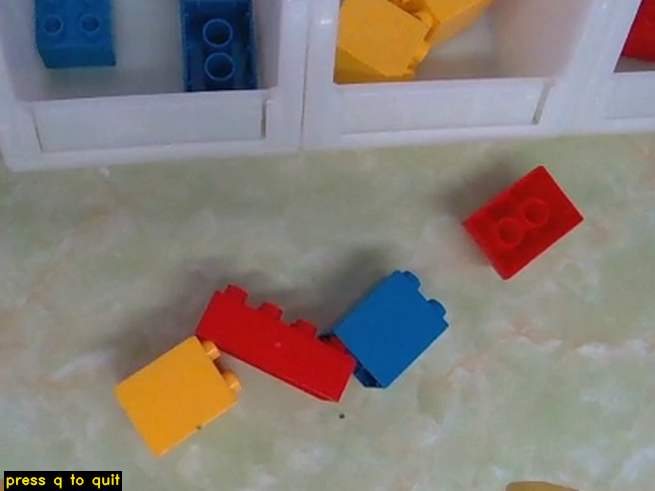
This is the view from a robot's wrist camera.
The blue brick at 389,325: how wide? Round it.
Approximately 0.04 meters.
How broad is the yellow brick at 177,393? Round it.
Approximately 0.04 meters.
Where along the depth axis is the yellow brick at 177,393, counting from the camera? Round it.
Approximately 0.24 meters.
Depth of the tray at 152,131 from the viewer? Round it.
Approximately 0.25 meters.
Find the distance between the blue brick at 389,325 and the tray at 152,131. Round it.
Approximately 0.12 meters.
